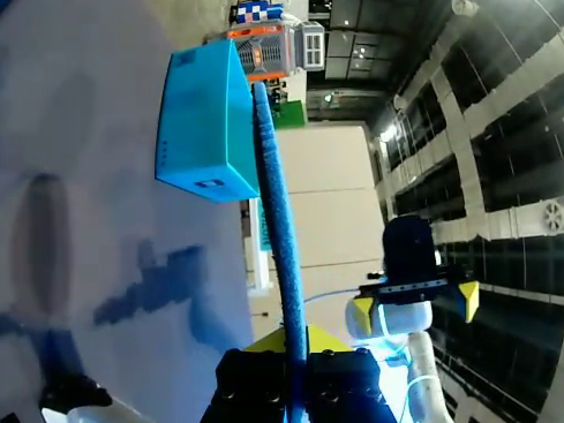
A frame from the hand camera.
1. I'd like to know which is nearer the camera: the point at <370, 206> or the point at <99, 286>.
the point at <99, 286>
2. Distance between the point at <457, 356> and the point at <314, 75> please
around 9.0 m
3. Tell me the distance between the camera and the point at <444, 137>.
around 4.7 m
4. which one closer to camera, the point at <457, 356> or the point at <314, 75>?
the point at <457, 356>
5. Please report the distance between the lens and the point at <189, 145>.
around 0.4 m
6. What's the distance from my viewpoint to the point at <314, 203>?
around 2.5 m
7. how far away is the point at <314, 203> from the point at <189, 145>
around 2.2 m
